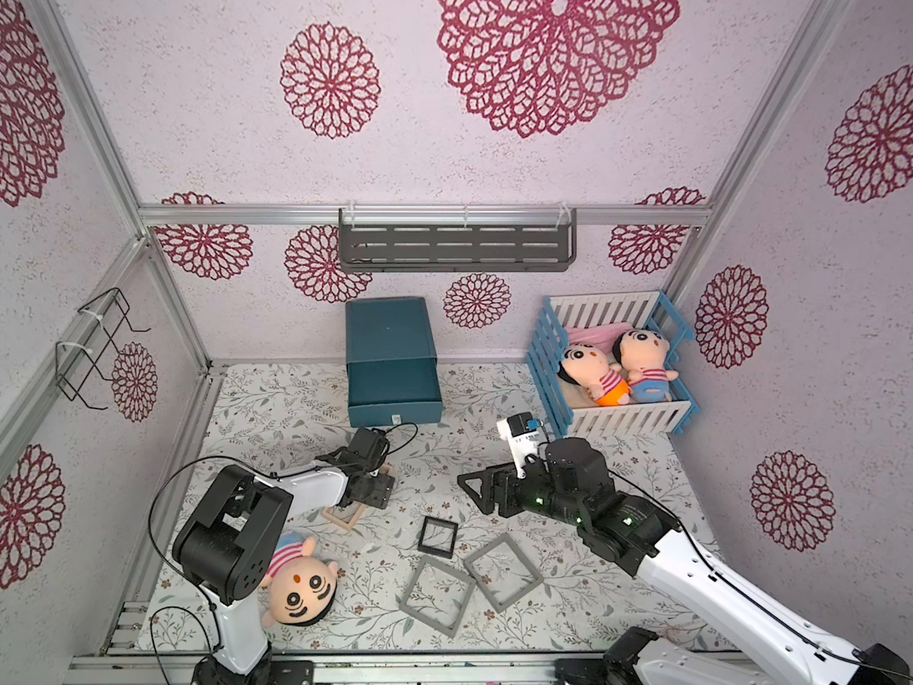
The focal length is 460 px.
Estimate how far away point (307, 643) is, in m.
0.80
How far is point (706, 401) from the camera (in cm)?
101.6
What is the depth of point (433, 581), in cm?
86.9
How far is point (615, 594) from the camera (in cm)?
85.4
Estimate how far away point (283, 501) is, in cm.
51.6
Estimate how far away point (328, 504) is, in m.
0.68
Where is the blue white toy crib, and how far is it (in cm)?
(600, 363), 103.8 cm
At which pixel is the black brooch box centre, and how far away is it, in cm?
(437, 536), 93.0 cm
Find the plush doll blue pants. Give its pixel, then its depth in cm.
(643, 352), 104.5 cm
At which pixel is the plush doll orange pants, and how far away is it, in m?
(585, 366), 1.049 m
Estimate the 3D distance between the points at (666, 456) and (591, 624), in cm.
44.8
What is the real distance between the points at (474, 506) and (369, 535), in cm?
22.9
